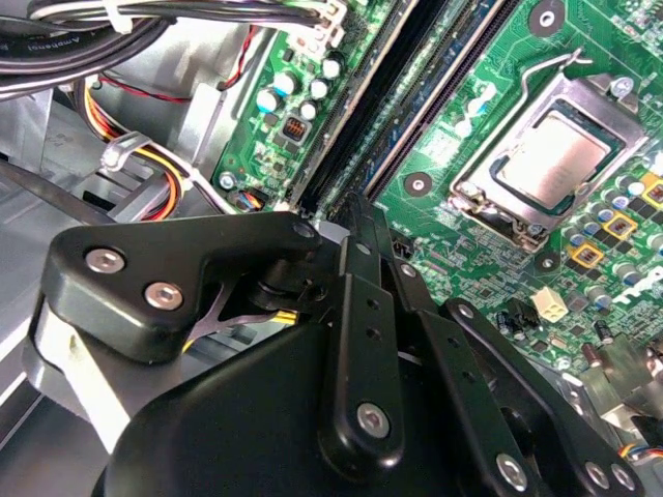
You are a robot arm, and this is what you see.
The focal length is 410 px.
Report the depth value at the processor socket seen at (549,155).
16.1 centimetres
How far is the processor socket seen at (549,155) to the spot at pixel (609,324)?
10.9 centimetres
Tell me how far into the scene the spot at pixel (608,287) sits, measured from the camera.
19.9 centimetres
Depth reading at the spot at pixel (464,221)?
18.7 centimetres
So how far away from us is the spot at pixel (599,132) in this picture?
15.5 centimetres
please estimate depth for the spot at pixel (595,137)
15.7 centimetres
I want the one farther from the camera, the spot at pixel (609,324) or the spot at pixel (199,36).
The spot at pixel (609,324)
